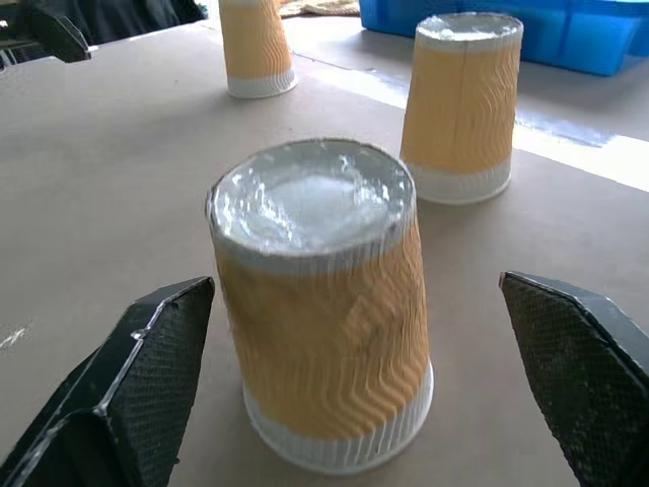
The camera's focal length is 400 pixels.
Of point 309,309 and point 112,223, the lower depth value goes to point 309,309.
The distance separating point 529,221 and point 412,283 is roughly 132 mm.
Of point 529,221 and point 597,268, the camera is farther from point 529,221.
